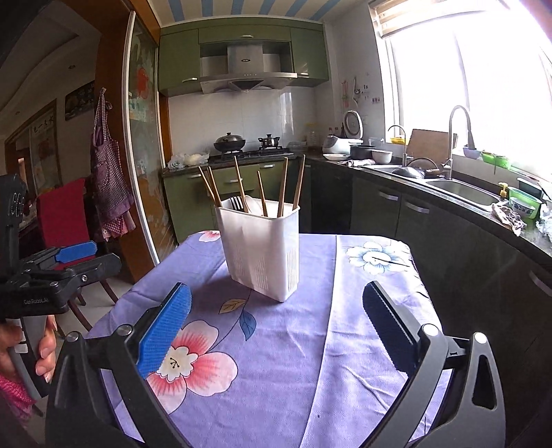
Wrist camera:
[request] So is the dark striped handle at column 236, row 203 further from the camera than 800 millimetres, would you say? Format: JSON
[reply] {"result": false}
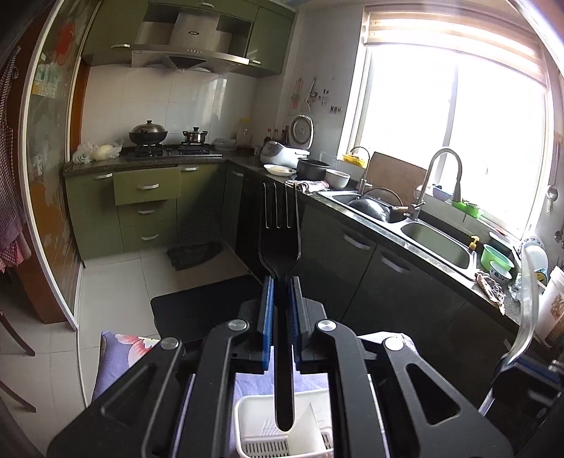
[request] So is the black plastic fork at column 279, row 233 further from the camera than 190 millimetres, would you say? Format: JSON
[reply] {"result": false}
